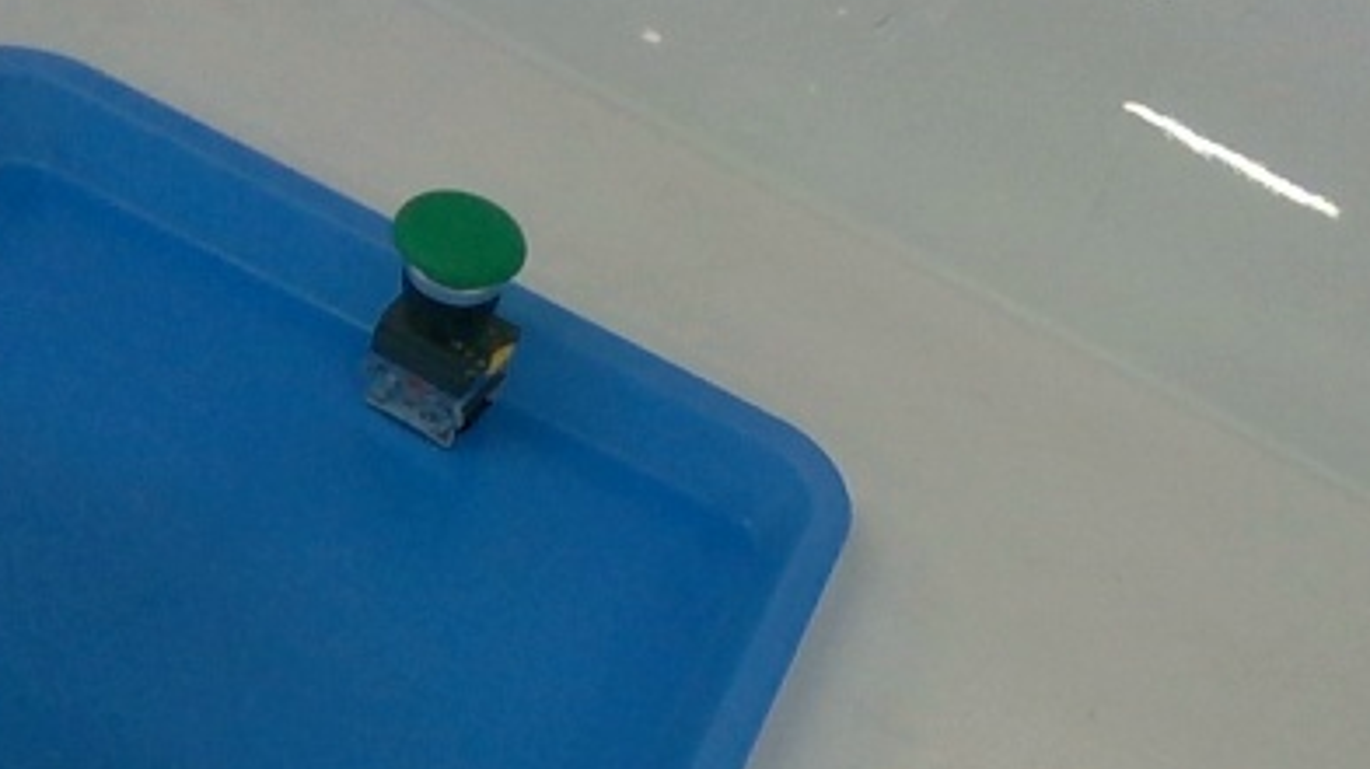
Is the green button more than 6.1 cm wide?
No

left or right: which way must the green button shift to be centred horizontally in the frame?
Right

